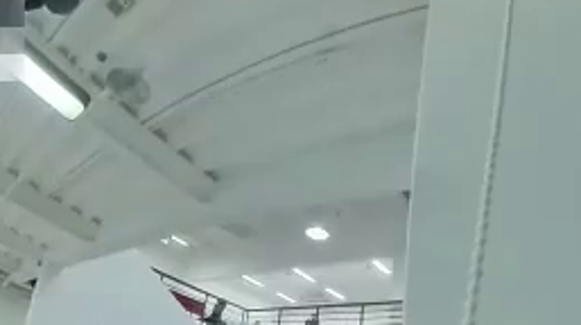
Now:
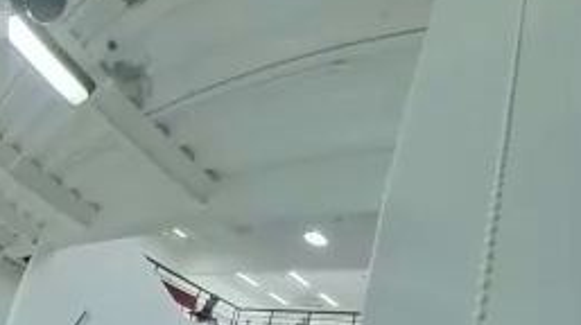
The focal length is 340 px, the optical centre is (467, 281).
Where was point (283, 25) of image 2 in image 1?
[272, 20]
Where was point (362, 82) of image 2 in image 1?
[354, 69]
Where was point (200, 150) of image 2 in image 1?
[198, 152]
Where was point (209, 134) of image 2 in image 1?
[206, 135]
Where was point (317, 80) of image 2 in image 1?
[309, 71]
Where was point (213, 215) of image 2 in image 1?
[215, 219]
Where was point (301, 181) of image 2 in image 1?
[301, 174]
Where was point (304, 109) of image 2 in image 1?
[298, 101]
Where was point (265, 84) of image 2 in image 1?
[258, 80]
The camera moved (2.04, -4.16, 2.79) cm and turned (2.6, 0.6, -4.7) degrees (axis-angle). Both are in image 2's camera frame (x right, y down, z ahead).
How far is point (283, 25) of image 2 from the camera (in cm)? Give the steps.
Same point in image 1: (272, 20)
Lens distortion: too large to triangulate
Depth by eye ≈ 103.1 cm
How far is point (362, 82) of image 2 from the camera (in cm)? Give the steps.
Same point in image 1: (354, 69)
Lens distortion: too large to triangulate
Depth by eye ≈ 129.6 cm
